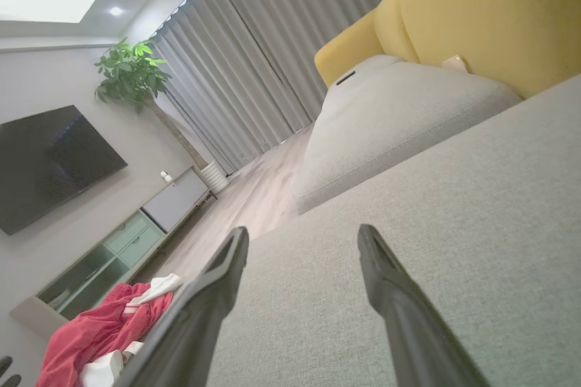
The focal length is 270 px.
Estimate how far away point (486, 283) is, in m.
0.192
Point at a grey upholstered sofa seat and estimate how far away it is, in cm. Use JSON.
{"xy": [510, 213], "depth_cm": 22.5}
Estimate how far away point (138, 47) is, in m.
3.016
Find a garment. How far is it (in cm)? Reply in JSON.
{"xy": [104, 329], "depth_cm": 45.6}
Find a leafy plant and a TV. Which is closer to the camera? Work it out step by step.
Leafy plant: pixel (136, 78), depth ≈ 297.8 cm
TV: pixel (23, 164), depth ≈ 200.5 cm
Comparison: 200.5 < 297.8
Answer: TV
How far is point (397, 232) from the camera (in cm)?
28.6
